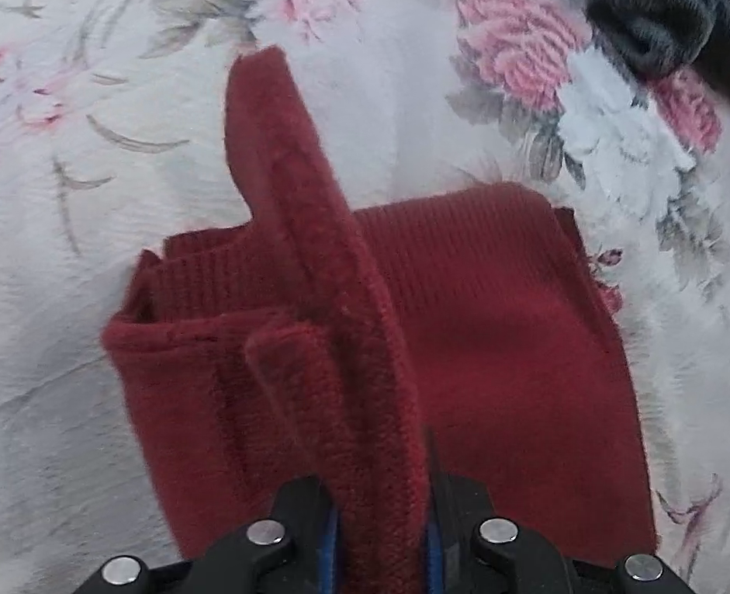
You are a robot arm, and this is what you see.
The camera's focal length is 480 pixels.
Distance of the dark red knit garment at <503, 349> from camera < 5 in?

no

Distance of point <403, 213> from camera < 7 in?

no

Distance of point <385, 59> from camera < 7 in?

no

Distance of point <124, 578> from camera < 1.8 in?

no

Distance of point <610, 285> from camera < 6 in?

no

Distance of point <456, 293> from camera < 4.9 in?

no

